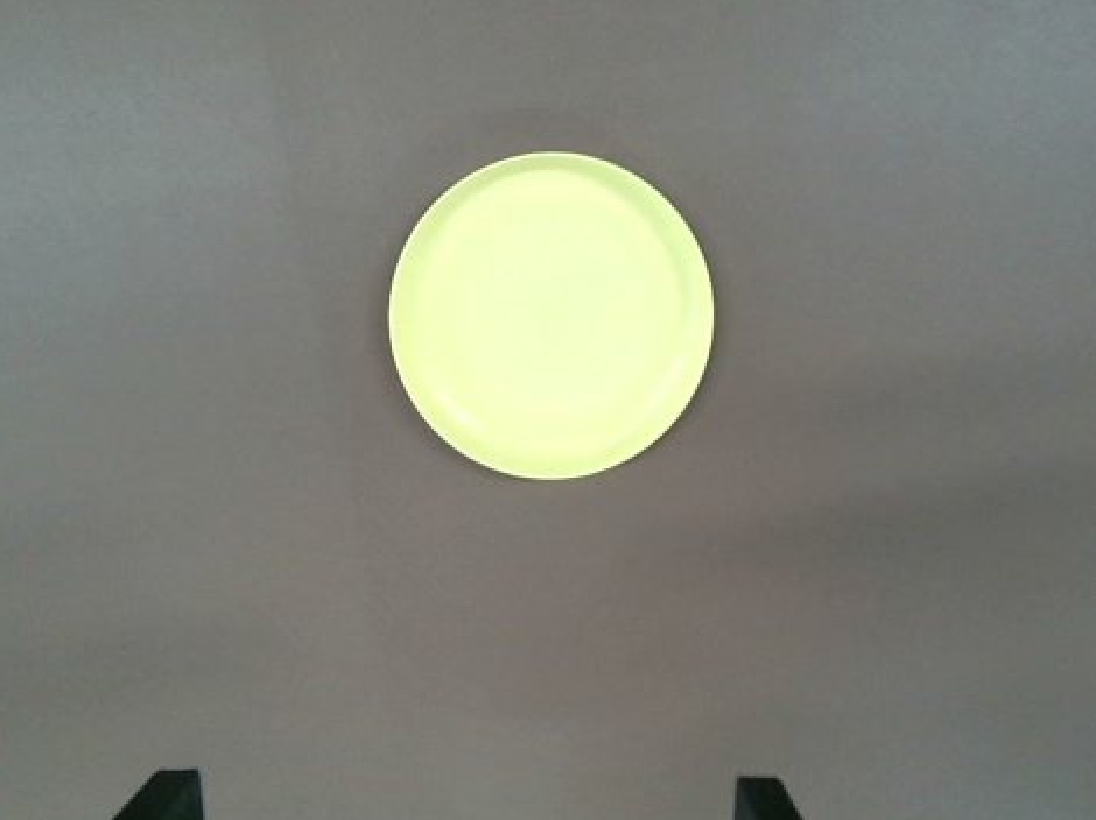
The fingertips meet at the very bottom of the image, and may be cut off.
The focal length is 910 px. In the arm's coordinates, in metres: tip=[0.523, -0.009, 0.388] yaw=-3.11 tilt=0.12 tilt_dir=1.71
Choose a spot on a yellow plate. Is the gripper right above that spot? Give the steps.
Yellow plate: pixel (549, 317)
Where the gripper would land: (503, 423)
Offset right in the picture ≈ 0.028 m
Offset up in the picture ≈ 0.062 m
Picture right, in the arm's axes = (cos(yaw), sin(yaw)) = (cos(-3.11), sin(-3.11)) = (-1.000, -0.032)
Picture up, in the arm's axes = (-sin(yaw), cos(yaw)) = (0.032, -1.000)
Move = offset right * picture right + offset up * picture up = 0.028 * (-1.000, -0.032) + 0.062 * (0.032, -1.000) = (-0.026, -0.063) m
Target = tip + move = (0.523, -0.009) + (-0.026, -0.063) = (0.497, -0.072) m
Distance to move = sqrt((-0.026)^2 + (-0.063)^2) = 0.068 m
Lined up (within 0.02 m)? 0.068 >= 0.02, so no
